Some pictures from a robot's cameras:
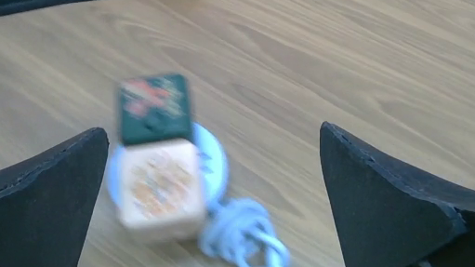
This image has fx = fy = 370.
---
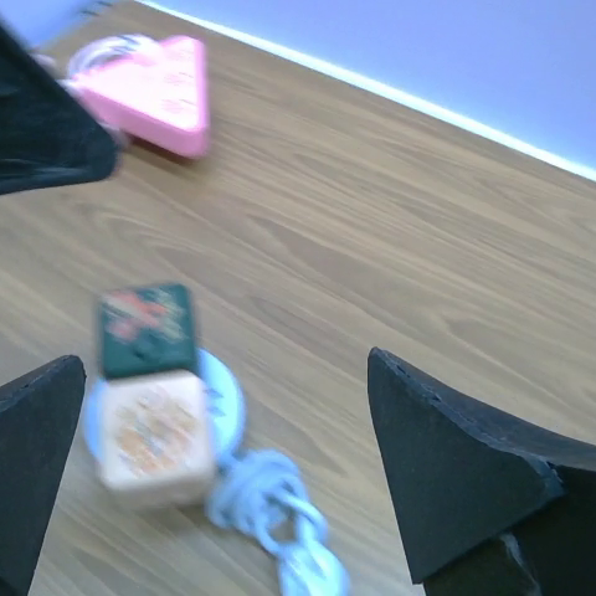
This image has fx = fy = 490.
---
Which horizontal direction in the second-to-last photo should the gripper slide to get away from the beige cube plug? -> right
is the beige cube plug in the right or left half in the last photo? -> left
